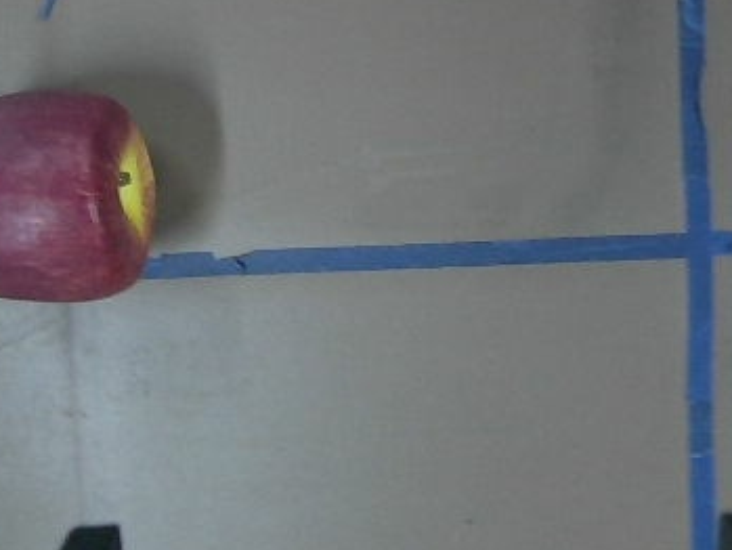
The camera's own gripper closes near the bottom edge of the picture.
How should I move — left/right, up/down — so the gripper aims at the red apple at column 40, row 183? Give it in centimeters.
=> left by 11.1 cm; up by 4.1 cm
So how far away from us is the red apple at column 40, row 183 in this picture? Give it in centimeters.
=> 31.9 cm
